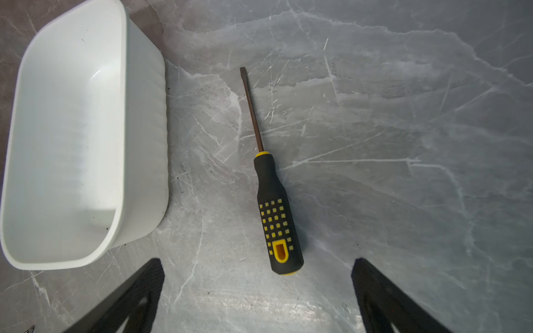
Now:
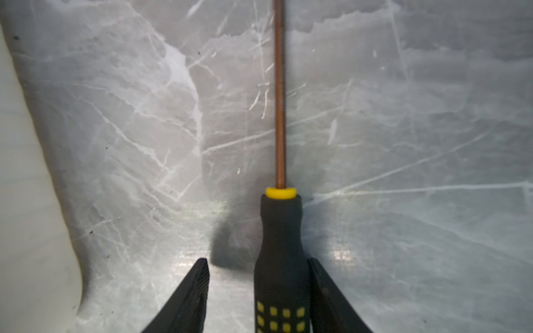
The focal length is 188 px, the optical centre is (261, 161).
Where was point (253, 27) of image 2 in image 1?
[269, 84]
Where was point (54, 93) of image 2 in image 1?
[178, 110]
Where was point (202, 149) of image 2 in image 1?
[240, 137]
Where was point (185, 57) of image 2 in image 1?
[238, 96]
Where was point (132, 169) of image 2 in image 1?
[205, 146]
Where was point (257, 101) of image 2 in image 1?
[268, 115]
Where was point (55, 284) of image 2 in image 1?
[160, 194]
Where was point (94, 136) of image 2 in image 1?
[191, 130]
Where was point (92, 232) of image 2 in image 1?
[178, 178]
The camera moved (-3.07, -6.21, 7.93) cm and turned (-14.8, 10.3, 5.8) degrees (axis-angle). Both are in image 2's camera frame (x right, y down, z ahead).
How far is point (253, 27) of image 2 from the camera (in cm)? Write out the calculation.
Same point in image 1: (269, 84)
Lens distortion: small, but non-square pixels can throw off triangulation
Depth by eye ≈ 8.8 cm
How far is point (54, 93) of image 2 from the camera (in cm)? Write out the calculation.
Same point in image 1: (178, 110)
Lens distortion: small
With the camera's turn undone = (178, 110) rotated by (14.8, -10.3, -5.8) degrees = (111, 56)
Parallax in x = 111 - 54 = 57 px
Pixels from centre = 111 - 261 = -150 px
Depth = (focal length × move right - pixels from centre × move ahead) / parallax = (188 × (-3.07) - (-150) × 7.93) / 57 = (-577.16 - (-1189.5)) / 57 = 612.34 / 57 = 10.7 cm
